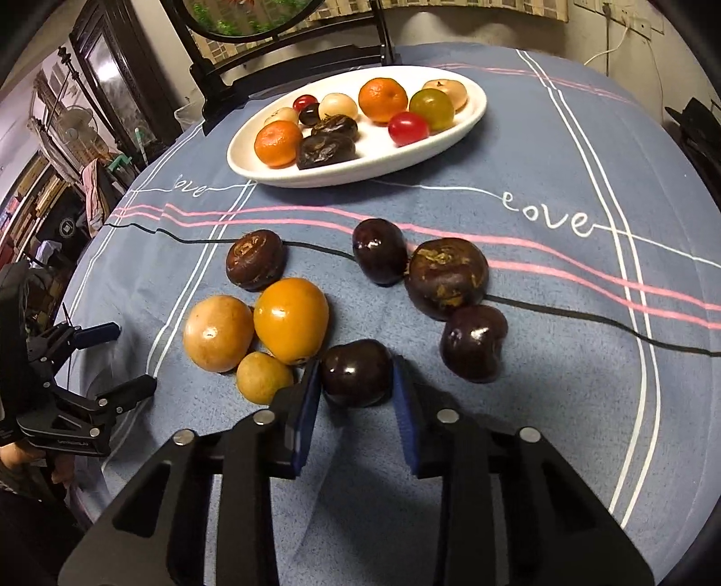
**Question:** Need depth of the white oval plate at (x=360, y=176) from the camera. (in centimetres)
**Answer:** 17 cm.

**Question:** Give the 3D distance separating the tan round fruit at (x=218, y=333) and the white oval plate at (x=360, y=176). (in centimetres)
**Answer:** 13 cm.

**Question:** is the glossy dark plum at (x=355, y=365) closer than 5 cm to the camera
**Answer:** No.

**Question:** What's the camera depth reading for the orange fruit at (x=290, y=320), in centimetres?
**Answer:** 12 cm.

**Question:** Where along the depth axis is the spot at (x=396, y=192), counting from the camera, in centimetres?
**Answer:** 18 cm.

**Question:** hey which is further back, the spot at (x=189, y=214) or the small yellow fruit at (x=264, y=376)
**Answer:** The spot at (x=189, y=214).

